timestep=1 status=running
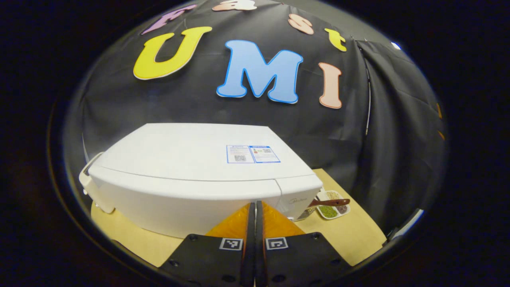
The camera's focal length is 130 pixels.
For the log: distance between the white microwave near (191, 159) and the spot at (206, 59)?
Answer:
about 457 mm
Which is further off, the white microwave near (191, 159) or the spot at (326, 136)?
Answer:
the spot at (326, 136)
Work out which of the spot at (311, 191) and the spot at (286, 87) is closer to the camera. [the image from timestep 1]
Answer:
the spot at (311, 191)
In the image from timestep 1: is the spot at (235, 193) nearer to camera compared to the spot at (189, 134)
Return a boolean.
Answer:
true
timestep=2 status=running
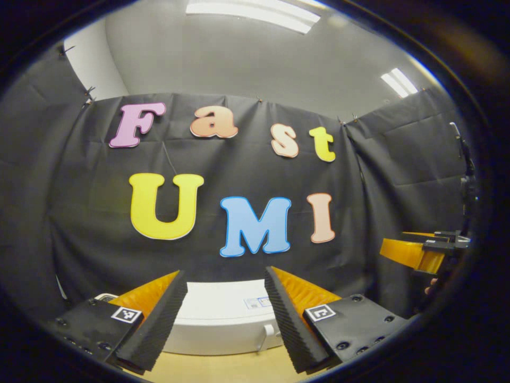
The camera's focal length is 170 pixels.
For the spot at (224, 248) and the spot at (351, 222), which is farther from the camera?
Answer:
the spot at (351, 222)
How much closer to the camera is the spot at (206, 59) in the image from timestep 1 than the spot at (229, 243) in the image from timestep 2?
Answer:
356 mm
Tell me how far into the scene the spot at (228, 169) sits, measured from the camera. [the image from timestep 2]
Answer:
about 815 mm
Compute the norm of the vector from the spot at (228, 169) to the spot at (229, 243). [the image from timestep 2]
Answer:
about 395 mm
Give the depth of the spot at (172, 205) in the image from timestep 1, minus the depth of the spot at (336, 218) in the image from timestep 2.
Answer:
-843 mm
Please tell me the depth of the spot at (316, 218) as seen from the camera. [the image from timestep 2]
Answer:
about 907 mm
